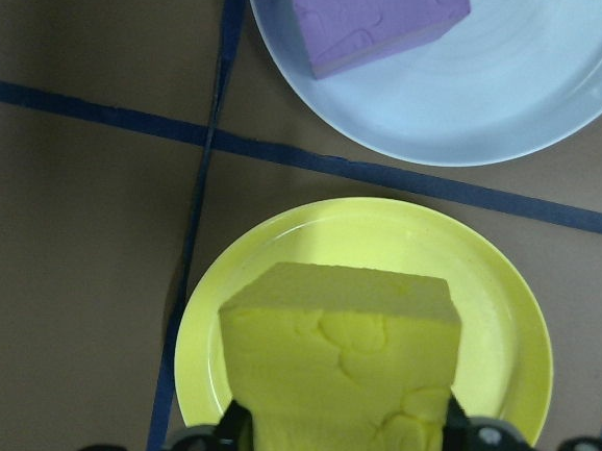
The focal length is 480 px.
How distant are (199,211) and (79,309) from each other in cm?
9.1

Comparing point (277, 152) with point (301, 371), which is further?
point (277, 152)

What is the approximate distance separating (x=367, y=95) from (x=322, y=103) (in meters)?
0.024

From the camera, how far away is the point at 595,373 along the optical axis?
0.874 feet

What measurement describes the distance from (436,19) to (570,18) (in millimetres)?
90

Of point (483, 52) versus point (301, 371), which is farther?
point (483, 52)

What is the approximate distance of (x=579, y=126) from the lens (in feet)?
0.726

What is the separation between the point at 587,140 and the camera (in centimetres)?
23.9

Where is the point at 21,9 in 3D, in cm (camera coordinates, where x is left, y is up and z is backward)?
(14.2, 10.9, -24.2)

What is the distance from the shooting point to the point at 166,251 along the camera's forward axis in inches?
10.33

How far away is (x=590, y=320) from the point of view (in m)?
0.260

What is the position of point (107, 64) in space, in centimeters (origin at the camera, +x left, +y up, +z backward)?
(9.8, 8.2, -24.5)

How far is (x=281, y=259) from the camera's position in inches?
10.08

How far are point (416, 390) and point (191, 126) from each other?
0.179 metres

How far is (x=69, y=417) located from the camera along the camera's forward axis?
0.950 ft

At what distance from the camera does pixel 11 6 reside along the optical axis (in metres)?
0.242

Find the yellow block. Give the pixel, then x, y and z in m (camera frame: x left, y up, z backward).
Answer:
[341,371], at (-0.010, -0.036, -0.119)

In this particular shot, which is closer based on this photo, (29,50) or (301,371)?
(301,371)
